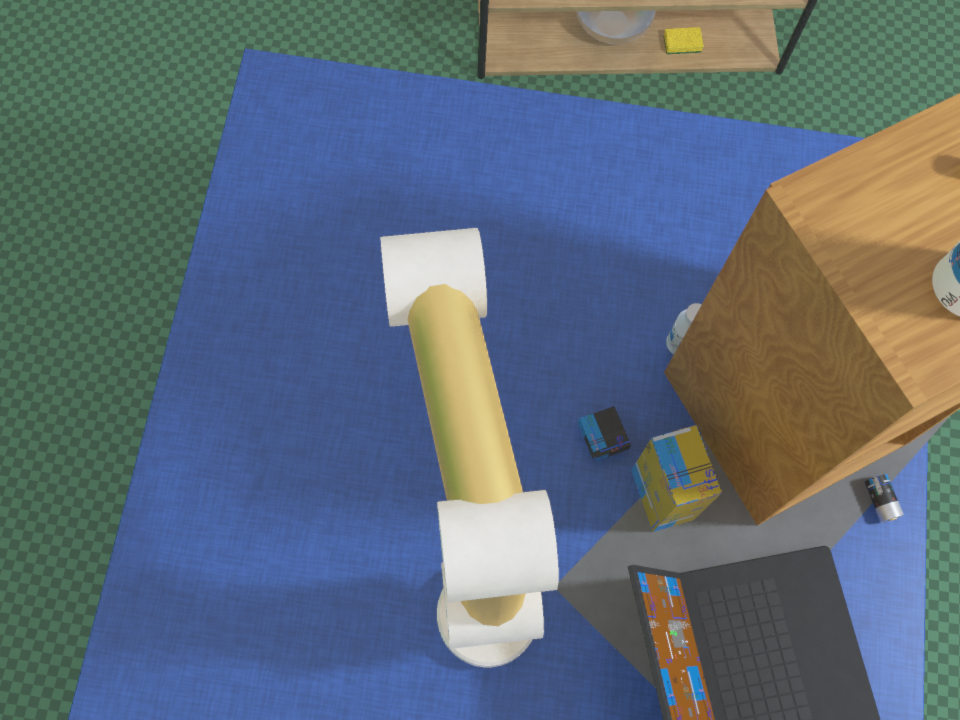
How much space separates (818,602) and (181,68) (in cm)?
198.2

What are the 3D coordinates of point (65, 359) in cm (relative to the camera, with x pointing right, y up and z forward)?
(-91.4, 0.1, 245.5)

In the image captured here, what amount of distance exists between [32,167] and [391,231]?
4.309ft

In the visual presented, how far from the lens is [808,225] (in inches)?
43.27

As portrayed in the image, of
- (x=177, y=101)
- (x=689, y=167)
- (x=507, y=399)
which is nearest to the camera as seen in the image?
(x=507, y=399)

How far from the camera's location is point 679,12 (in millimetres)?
2787

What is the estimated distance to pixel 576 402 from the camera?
5.317 feet

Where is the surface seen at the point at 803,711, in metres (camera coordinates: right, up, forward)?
(0.427, -0.464, 1.470)

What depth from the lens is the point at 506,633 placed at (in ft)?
4.338

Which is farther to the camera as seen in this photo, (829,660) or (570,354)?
(570,354)

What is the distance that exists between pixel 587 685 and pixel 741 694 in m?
0.204

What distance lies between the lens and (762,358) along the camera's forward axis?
129.8cm

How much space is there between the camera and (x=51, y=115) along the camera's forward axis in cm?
266.0

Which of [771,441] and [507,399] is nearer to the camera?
[771,441]

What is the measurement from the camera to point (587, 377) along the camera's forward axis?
1634 millimetres

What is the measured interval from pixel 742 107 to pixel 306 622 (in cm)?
178.3

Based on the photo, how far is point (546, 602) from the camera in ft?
4.996
